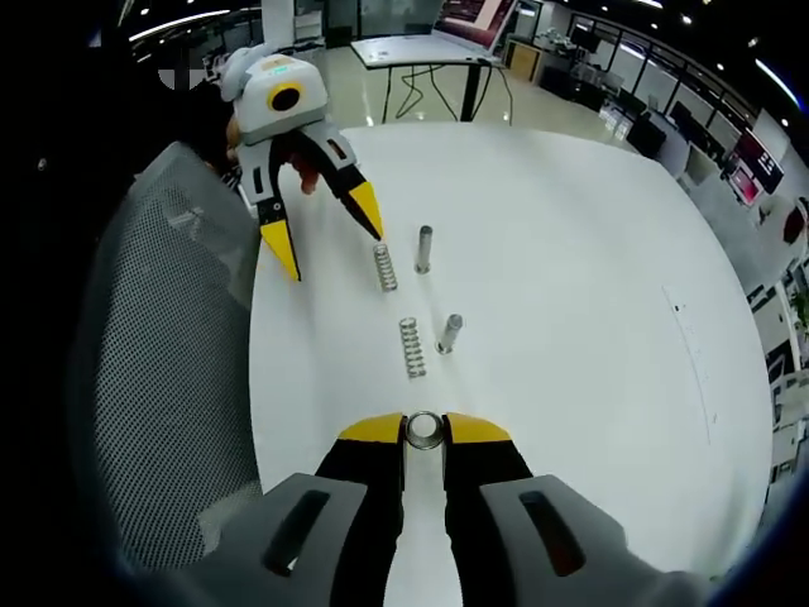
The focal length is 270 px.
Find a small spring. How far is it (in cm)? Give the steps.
Pixel: (411, 344)
Endpoints: (407, 317), (417, 376)
Apparent span = sqrt((417 - 407)**2 + (376 - 317)**2) = 60 px
Actual span ~ 5.6 cm
Depth = focal length * actual span / apparent span = 270 * 5.6 / 60 = 25.2 cm
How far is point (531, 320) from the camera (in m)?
0.258
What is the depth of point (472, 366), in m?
0.234
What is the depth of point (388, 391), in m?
0.219
